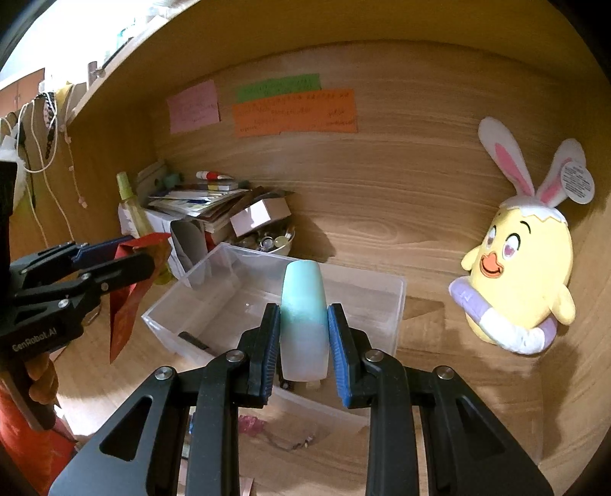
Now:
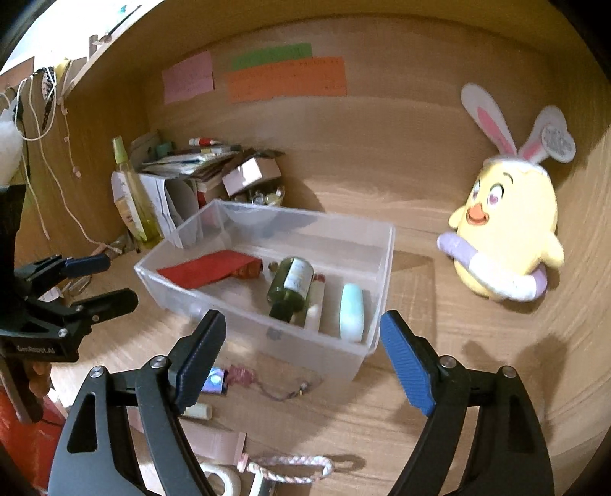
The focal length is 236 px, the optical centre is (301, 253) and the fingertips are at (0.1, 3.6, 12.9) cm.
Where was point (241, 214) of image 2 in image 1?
[250, 257]
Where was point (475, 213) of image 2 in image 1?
[489, 263]
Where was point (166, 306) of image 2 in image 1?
[175, 351]
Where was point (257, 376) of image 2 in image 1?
[265, 427]
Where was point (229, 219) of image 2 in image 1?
[238, 260]
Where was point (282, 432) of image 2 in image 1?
[287, 479]
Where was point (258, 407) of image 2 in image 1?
[265, 456]
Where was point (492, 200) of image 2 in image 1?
[508, 252]
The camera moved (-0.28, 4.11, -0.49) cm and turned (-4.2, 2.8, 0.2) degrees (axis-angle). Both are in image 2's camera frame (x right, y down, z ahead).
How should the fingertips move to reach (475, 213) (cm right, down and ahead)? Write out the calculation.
Match in image 1: (489, 263)
Lens distortion: too large to triangulate
Depth ≈ 21.6 cm
Right of the camera ≈ 20.1 cm
Down from the camera ≈ -4.7 cm
Offset = (right, down, depth) - fingertips = (20.1, -4.7, 21.6) - (0.1, 3.6, 12.9) = (20.0, -8.3, 8.7) cm
If I closed now, would that point be between the fingertips? no
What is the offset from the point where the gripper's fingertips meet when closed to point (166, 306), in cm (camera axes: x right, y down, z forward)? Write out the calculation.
Match in image 1: (175, 351)
Lens distortion: too large to triangulate
Depth ≈ 26.3 cm
Right of the camera ≈ -17.4 cm
Down from the camera ≈ 6.9 cm
Offset = (right, down, depth) - fingertips = (-17.4, 6.9, 26.3) - (0.1, 3.6, 12.9) = (-17.5, 3.3, 13.4) cm
If I closed now, would that point be between the fingertips? no
